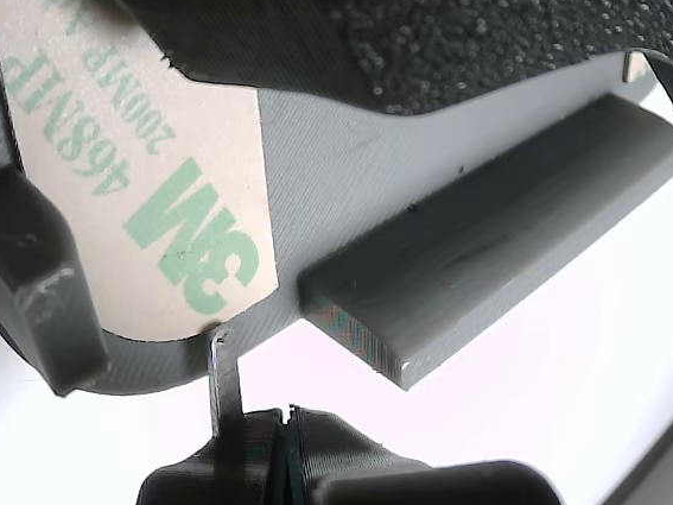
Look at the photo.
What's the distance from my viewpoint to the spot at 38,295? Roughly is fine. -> From where the picture was taken, the spot at 38,295 is about 6 centimeters away.
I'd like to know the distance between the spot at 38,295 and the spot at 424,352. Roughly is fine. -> The 3D distance between the spot at 38,295 and the spot at 424,352 comes to 6 centimeters.
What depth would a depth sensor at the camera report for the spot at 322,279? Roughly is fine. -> In this image, the depth of the spot at 322,279 is roughly 12 centimeters.
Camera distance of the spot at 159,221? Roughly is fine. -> Judging by eye, the spot at 159,221 is 10 centimeters from the camera.
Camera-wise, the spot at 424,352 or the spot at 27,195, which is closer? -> When the spot at 424,352 and the spot at 27,195 are compared by distance to the camera, the closer is the spot at 27,195.
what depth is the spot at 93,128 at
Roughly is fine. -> The scene depth at the spot at 93,128 is 8 centimeters.
